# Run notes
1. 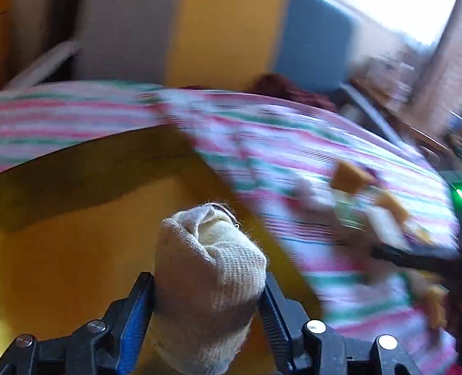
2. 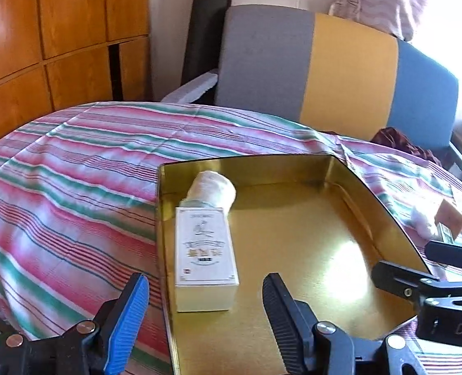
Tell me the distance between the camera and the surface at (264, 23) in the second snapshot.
91.1 centimeters
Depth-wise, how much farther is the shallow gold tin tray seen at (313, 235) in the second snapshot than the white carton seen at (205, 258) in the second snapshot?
10.2 centimeters
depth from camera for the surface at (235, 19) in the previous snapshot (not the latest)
79.6 centimeters
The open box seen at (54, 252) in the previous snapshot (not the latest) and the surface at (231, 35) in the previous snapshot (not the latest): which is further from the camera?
The surface at (231, 35) in the previous snapshot (not the latest)
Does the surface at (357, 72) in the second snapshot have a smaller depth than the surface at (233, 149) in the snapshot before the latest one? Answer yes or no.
No
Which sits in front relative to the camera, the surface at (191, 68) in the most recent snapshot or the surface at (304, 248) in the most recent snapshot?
The surface at (304, 248) in the most recent snapshot
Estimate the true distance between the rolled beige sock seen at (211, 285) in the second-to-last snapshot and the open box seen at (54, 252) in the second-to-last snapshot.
19.9 centimeters
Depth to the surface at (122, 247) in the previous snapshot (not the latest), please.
22.9 centimeters
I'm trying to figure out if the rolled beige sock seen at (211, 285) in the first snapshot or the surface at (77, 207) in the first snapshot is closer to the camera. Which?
The rolled beige sock seen at (211, 285) in the first snapshot
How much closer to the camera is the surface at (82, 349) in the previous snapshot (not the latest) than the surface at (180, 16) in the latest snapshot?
110.6 centimeters
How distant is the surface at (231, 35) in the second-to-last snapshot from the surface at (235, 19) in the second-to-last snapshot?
6.8 centimeters
